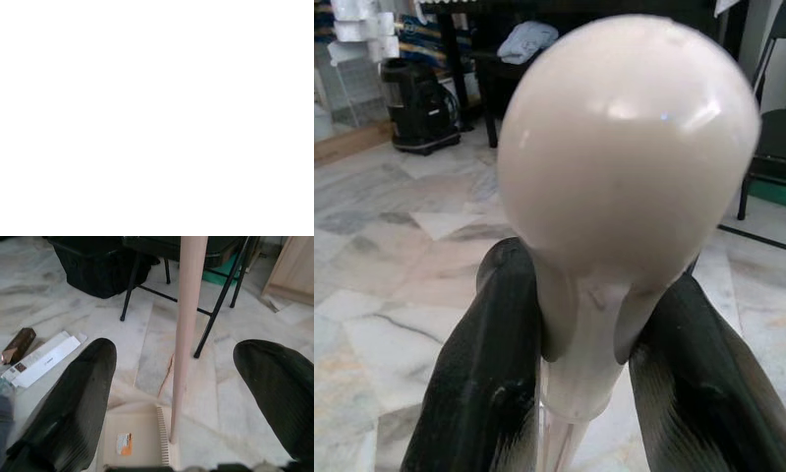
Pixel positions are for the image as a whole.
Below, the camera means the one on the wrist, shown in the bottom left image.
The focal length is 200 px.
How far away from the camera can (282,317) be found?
1.01 m

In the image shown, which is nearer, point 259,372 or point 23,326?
point 259,372

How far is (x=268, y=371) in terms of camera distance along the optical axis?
0.247 ft

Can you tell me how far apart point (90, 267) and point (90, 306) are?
199mm

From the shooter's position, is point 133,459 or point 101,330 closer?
point 133,459

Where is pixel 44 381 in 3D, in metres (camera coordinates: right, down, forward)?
(-0.441, 0.118, 0.776)

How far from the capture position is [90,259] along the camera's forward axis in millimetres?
903

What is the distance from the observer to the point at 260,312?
1.04m

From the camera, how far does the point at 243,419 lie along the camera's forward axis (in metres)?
0.68

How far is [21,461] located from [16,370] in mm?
866

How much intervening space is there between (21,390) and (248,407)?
2.774ft

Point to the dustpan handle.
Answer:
(189, 309)

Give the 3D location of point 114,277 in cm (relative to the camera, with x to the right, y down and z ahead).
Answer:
(-22.2, -38.0, 103.7)

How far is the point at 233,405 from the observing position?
71.6 centimetres

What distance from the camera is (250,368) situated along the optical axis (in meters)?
0.09

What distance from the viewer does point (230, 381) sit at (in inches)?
30.79

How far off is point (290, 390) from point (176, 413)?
310mm
